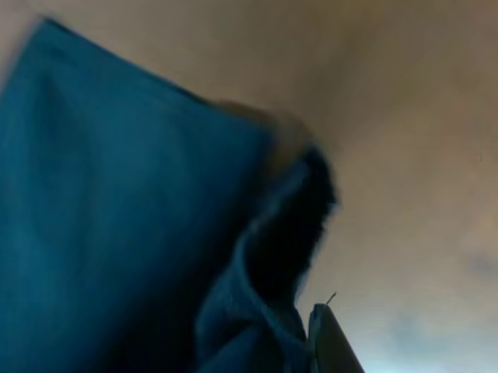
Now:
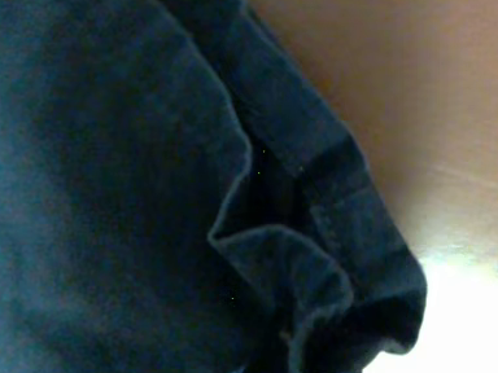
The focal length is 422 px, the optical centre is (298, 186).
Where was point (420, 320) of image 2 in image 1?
[326, 214]
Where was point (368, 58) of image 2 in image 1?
[299, 144]
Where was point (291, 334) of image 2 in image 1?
on the gripper
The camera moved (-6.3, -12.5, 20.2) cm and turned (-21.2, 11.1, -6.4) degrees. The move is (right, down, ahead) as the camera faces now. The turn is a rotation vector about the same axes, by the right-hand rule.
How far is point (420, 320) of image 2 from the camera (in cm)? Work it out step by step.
Match in image 1: (326, 214)
Lens distortion: small
With the camera's turn undone = (326, 214) rotated by (21.2, -11.1, 6.4) degrees = (248, 52)
Shift in y = 52 - 320 = -268 px
Pixels from centre = 52 - 186 = -134 px
Depth = (focal length * move down - pixels from centre * move ahead) / shift = (422 * (-12.5) - (-134) * 20.2) / (-268) = (-5275 - (-2706.8)) / (-268) = -2568.2 / (-268) = 9.6 cm
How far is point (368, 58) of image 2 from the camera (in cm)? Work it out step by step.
Match in image 1: (299, 144)
Lens distortion: small
With the camera's turn undone = (299, 144) rotated by (21.2, -11.1, 6.4) degrees = (226, -35)
Shift in x = 226 - 368 = -142 px
Pixels from centre = 226 - 298 = -72 px
Depth = (focal length * move right - pixels from centre * move ahead) / shift = (422 * (-6.3) - (-72) * 20.2) / (-142) = (-2658.6 - (-1454.4)) / (-142) = -1204.2 / (-142) = 8.5 cm
